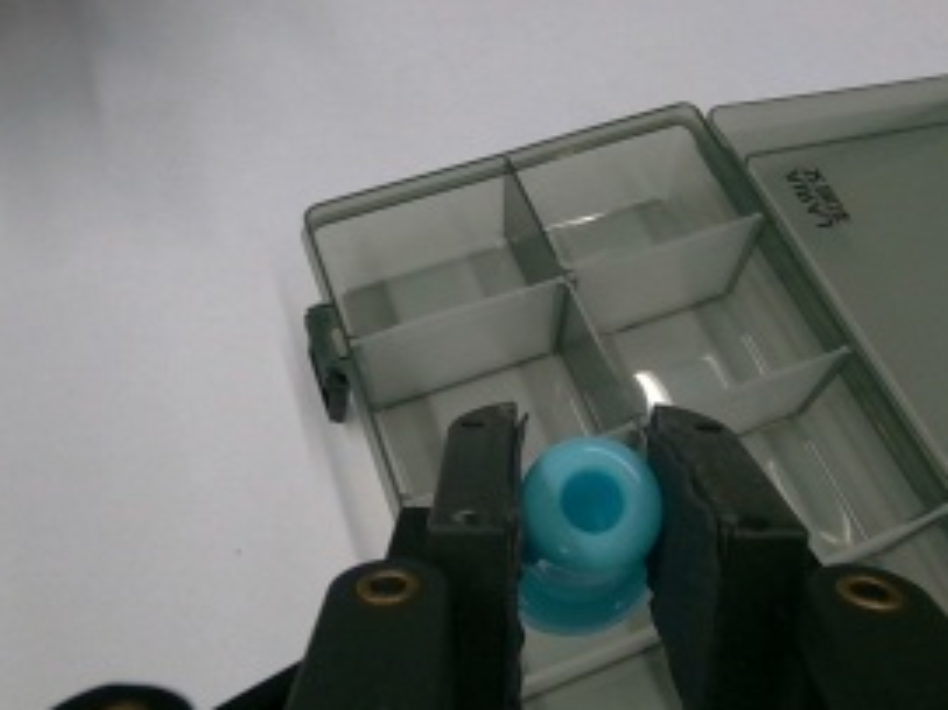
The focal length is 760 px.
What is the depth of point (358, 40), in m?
0.32
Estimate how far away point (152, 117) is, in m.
0.30
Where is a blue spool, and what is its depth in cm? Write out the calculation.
Position in the image: (592, 494)
Endpoints: (591, 438), (591, 631)
Size in pixels = 631 − 438 = 193 px
Actual size ≈ 2.5 cm
Depth = focal length × actual size ÷ size in pixels = 760 × 2.5 ÷ 193 = 9.8 cm
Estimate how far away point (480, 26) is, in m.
0.32
